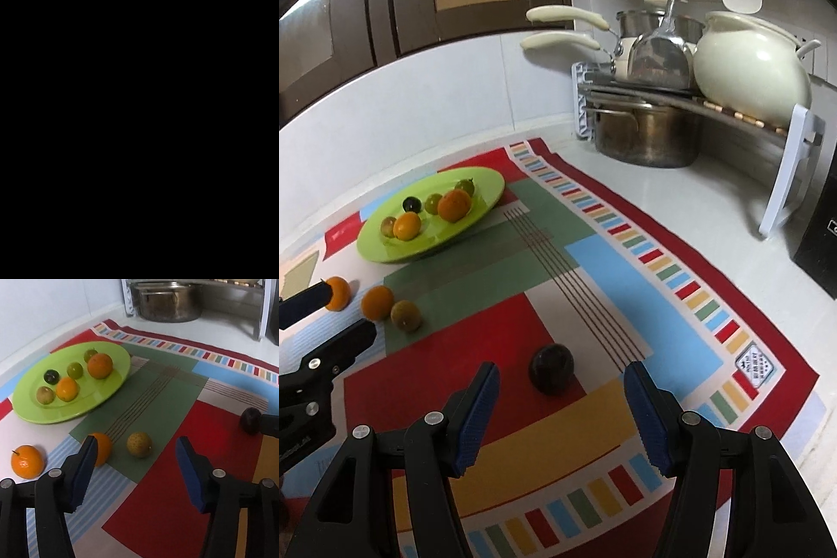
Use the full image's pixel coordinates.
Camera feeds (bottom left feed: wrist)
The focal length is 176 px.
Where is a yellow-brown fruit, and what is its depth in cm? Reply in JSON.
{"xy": [139, 444], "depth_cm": 15.8}
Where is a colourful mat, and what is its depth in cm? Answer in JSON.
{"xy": [196, 429], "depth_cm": 18.7}
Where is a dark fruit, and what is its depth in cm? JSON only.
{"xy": [250, 421], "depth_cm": 15.9}
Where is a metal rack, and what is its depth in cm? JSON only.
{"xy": [196, 281], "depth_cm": 32.6}
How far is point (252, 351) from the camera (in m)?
0.30
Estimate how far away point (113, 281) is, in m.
0.44
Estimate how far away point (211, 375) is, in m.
0.26
